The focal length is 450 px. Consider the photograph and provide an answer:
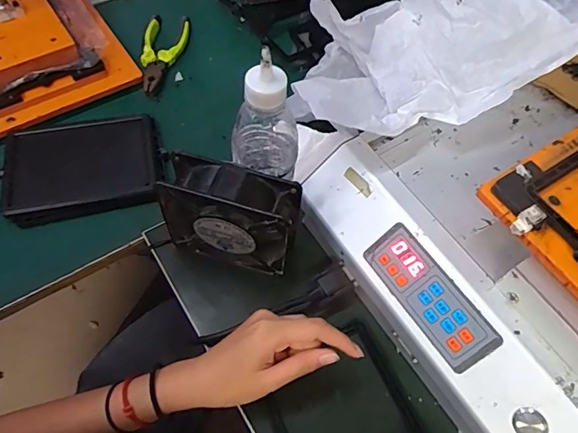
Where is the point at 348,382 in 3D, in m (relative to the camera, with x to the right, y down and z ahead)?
(0.054, 0.151, 0.407)

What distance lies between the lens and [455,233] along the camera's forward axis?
0.360 m

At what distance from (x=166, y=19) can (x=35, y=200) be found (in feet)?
1.101

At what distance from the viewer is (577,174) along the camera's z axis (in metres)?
0.332

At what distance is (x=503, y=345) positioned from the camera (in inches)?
12.65

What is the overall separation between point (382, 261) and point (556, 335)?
13.3cm

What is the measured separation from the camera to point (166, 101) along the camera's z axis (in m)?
0.589

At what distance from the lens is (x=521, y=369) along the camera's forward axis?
0.314m

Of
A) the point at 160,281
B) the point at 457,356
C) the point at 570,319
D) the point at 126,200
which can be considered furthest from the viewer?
the point at 160,281

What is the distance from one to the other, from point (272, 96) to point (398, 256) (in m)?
0.162

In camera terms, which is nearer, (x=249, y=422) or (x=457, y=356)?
(x=457, y=356)

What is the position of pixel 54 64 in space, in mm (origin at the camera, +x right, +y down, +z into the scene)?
(-284, -185, 544)

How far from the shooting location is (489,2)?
16.06 inches

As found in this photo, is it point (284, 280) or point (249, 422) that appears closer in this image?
point (249, 422)

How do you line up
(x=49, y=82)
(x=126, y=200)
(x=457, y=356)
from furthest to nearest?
(x=49, y=82), (x=126, y=200), (x=457, y=356)

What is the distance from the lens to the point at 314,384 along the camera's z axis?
15.94 inches

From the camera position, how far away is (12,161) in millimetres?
510

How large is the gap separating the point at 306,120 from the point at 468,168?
221 millimetres

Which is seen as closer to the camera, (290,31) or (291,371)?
(291,371)

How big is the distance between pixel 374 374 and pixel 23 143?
46.3 centimetres

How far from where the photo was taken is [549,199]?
1.056ft

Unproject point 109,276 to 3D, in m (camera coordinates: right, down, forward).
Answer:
(-0.484, 0.161, 1.211)

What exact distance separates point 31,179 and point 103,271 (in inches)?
29.88
